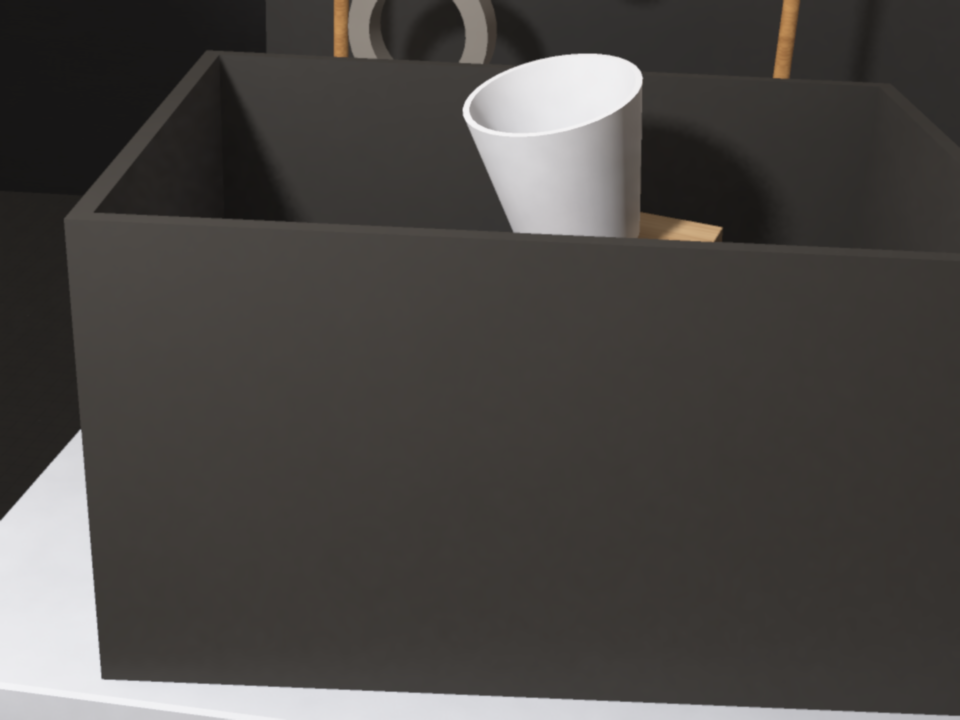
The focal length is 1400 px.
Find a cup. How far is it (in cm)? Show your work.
Pixel: (569, 161)
Edges: (476, 143), (640, 146)
Size in the image = √((640 − 476)² + (146 − 143)²) = 164 px
True size ≈ 8.0 cm
Distance = focal length × true size ÷ size in the image = 1400 × 8.0 ÷ 164 = 68.3 cm
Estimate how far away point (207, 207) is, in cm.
79.4
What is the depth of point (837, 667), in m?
0.63
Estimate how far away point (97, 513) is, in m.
0.60
